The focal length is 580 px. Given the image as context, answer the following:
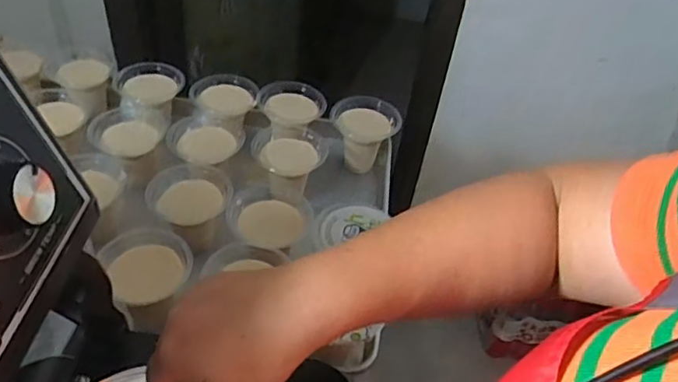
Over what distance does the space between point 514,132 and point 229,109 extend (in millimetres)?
764

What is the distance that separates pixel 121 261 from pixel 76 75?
0.967ft

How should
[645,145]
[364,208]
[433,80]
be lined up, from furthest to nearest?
[433,80] > [645,145] > [364,208]

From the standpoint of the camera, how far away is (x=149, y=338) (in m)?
0.367

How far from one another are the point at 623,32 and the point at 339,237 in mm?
839

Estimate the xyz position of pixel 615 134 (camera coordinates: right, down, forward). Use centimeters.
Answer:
(60.6, -12.3, 128.5)

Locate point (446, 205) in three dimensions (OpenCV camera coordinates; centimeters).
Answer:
(6.9, 0.9, 37.1)

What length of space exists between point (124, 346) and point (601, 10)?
1.077 meters

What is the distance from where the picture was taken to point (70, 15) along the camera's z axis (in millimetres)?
1461

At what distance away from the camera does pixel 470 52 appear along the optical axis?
117.0cm

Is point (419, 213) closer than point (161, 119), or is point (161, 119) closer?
point (419, 213)

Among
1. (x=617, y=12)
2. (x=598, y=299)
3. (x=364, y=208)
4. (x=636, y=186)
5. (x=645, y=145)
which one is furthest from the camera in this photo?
(x=645, y=145)

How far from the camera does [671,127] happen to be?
118.0 cm

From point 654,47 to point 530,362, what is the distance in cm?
110.4

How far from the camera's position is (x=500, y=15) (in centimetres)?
113.2

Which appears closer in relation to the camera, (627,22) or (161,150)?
(161,150)

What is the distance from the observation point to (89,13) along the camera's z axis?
1462 mm

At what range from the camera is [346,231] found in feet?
2.110

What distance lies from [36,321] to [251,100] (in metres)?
0.509

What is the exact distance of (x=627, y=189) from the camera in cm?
34.7

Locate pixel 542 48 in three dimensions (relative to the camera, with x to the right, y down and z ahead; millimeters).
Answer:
(412, -289, 1182)

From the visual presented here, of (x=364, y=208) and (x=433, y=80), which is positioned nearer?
(x=364, y=208)

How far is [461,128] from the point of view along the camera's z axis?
51.99 inches
